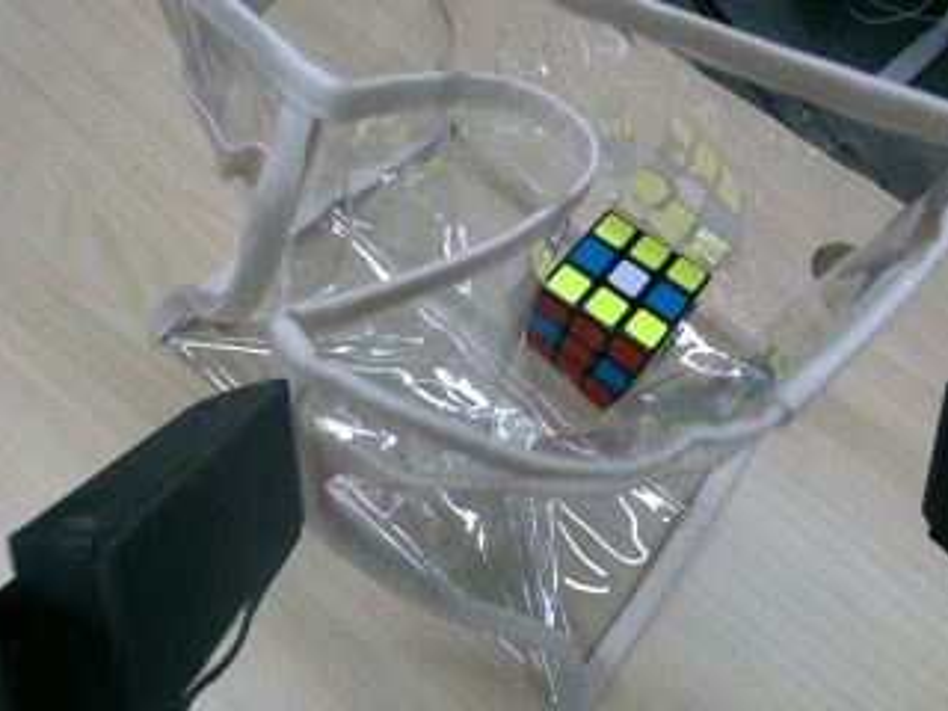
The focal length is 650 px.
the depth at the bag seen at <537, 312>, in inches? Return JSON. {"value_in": 11.6}
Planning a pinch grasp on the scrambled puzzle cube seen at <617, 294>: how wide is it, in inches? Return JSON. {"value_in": 3.0}
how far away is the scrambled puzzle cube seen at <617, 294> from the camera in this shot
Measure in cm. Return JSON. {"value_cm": 27.4}
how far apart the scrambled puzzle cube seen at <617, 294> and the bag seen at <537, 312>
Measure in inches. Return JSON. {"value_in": 1.6}
